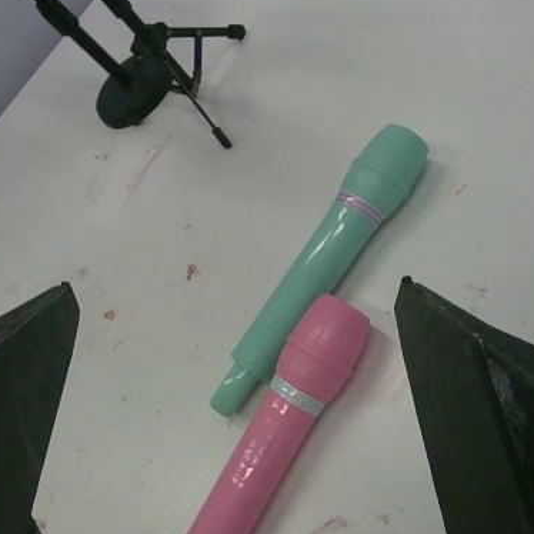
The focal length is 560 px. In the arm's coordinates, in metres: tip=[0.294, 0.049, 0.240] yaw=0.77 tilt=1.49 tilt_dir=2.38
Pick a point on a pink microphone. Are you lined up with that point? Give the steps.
Pink microphone: pixel (323, 347)
Going straight down, the gripper lands at: (448, 458)
Gap right in the picture: about -0.053 m
Gap up in the picture: about 0.063 m
Picture right, in the arm's axes = (cos(yaw), sin(yaw)) = (cos(0.77), sin(0.77)) = (0.718, 0.696)
Picture up, in the arm's axes = (-sin(yaw), cos(yaw)) = (-0.696, 0.718)
Move = gap right * picture right + gap up * picture up = -0.053 * (0.718, 0.696) + 0.063 * (-0.696, 0.718) = (-0.082, 0.008) m
New position = tip + move = (0.294, 0.049) + (-0.082, 0.008) = (0.212, 0.057) m
Length of the move = sqrt((-0.082)^2 + 0.008^2) = 0.082 m
Lined up (within 0.02 m)? 0.082 >= 0.02, so no
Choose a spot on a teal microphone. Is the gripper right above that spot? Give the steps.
Teal microphone: pixel (384, 172)
Going straight down, the gripper lands at: (448, 458)
Gap right in the picture: about 0.004 m
Gap up in the picture: about 0.176 m
Picture right, in the arm's axes = (cos(yaw), sin(yaw)) = (cos(0.77), sin(0.77)) = (0.718, 0.696)
Picture up, in the arm's axes = (-sin(yaw), cos(yaw)) = (-0.696, 0.718)
Move = gap right * picture right + gap up * picture up = 0.004 * (0.718, 0.696) + 0.176 * (-0.696, 0.718) = (-0.120, 0.129) m
New position = tip + move = (0.294, 0.049) + (-0.120, 0.129) = (0.174, 0.178) m
Length of the move = sqrt((-0.120)^2 + 0.129^2) = 0.176 m
Lined up (within 0.02 m)? 0.176 >= 0.02, so no
